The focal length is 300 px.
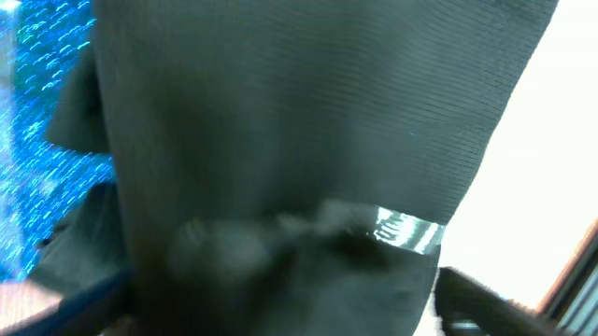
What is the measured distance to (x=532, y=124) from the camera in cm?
25.4

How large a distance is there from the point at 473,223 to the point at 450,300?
0.231m

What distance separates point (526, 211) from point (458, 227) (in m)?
0.068

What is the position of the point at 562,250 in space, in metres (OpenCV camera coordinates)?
(0.264, 0.082, 0.301)

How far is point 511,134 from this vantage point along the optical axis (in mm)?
255

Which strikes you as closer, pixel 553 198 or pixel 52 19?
pixel 52 19

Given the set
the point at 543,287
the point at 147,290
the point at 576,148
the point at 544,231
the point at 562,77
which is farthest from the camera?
the point at 543,287

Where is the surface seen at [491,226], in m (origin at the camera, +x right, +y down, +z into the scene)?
(0.179, 0.054, 0.283)

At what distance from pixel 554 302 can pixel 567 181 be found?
14.1 centimetres

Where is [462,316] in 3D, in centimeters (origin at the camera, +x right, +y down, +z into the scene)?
(4.2, 3.8, 7.7)

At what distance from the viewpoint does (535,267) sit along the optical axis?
11.99 inches

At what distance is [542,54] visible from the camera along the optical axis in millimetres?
235

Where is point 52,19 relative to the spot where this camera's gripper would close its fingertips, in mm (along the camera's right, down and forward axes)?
(-114, -104, 45)

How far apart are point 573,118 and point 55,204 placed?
1.270 feet

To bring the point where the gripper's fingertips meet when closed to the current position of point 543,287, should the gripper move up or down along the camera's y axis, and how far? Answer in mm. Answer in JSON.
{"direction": "down", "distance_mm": 91}

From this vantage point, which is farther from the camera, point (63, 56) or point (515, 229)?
point (515, 229)

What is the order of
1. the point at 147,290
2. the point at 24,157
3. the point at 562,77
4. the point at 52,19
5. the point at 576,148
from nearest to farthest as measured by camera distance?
the point at 147,290
the point at 52,19
the point at 24,157
the point at 562,77
the point at 576,148

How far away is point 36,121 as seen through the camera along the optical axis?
154 millimetres

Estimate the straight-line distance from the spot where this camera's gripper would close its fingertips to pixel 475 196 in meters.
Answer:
0.236

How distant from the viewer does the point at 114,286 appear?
7.2cm

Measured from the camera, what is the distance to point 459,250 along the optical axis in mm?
287

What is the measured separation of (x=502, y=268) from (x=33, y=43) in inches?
15.64

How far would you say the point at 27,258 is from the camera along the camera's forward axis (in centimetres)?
18.1

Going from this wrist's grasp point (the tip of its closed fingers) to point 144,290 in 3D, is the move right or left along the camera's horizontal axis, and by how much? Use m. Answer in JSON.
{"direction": "left", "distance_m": 0.041}

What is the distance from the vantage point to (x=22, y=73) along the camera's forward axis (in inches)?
5.75

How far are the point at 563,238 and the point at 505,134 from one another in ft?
0.452

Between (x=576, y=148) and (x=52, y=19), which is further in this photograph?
(x=576, y=148)
